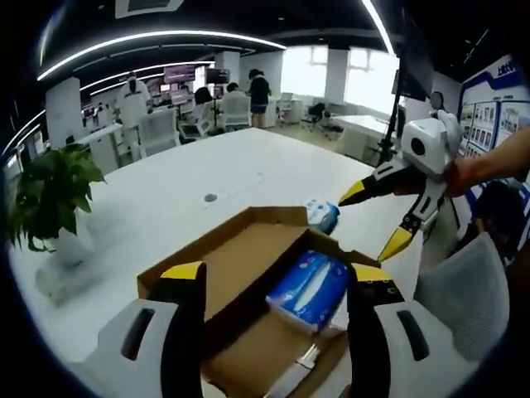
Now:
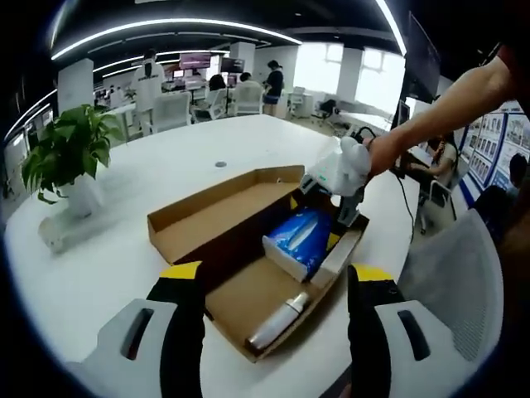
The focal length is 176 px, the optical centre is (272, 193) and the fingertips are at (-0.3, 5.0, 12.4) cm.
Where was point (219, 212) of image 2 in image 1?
[213, 270]
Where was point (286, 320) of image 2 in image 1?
[298, 378]
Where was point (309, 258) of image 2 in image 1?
[318, 314]
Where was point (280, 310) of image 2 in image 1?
[290, 369]
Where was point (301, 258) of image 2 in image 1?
[309, 317]
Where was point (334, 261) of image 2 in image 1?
[343, 317]
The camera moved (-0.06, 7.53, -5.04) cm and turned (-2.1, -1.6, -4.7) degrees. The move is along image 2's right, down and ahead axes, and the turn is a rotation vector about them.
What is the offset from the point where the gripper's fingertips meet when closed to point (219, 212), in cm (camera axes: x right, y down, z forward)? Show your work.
Same point in image 1: (213, 270)
Lens distortion: too large to triangulate
Estimated depth ≈ 32.5 cm
Right of the camera ≈ -10.3 cm
Down from the camera ≈ 3.7 cm
Offset = (right, down, depth) - fingertips = (-10.3, 3.7, 32.5) - (-0.3, 5.0, 12.4) = (-10.0, -1.3, 20.1) cm
Is that point where the fingertips would close? no
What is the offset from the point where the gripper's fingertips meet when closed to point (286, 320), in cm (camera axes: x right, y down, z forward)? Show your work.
Same point in image 1: (298, 378)
Lens distortion: too large to triangulate
Estimated depth ≈ 19.4 cm
Right of the camera ≈ 1.9 cm
Down from the camera ≈ 17.4 cm
Offset = (right, down, depth) - fingertips = (1.9, 17.4, 19.4) - (-0.3, 5.0, 12.4) = (2.2, 12.4, 7.0) cm
Is that point where the fingertips would close? no
